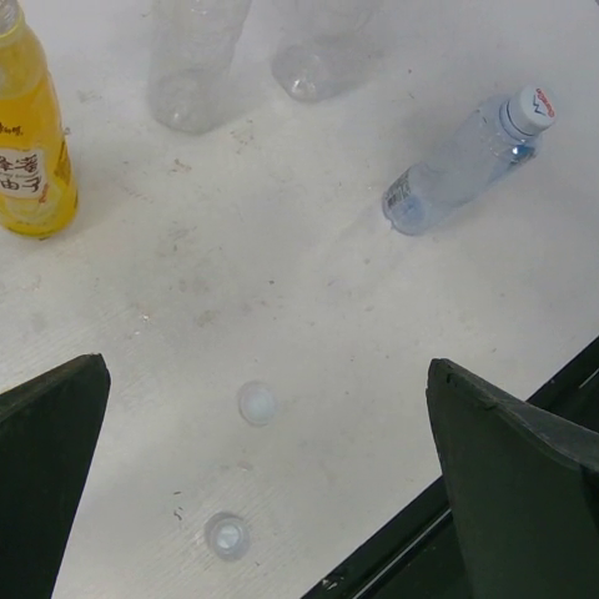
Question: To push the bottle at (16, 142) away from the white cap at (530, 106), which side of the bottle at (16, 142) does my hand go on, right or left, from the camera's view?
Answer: right

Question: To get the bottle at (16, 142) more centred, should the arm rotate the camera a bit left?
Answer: yes

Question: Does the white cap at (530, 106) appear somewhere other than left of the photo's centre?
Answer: yes

